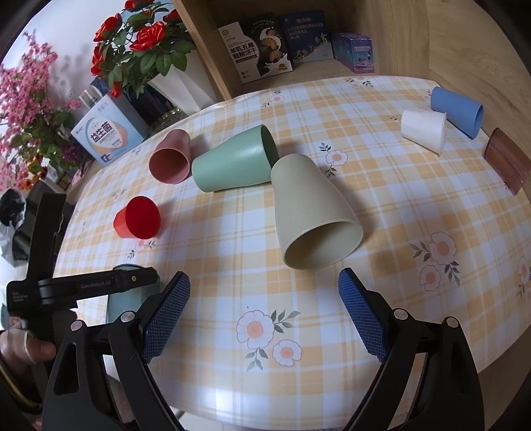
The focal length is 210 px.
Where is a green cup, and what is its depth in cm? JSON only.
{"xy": [244, 160], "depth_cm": 22.3}
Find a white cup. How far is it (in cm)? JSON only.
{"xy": [421, 126], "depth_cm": 19.1}
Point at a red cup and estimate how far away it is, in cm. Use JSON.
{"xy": [139, 219], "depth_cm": 26.4}
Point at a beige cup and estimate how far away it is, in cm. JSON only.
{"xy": [325, 220], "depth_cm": 13.6}
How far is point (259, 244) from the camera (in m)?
0.225
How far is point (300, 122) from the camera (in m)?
0.319
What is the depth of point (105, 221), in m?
0.371
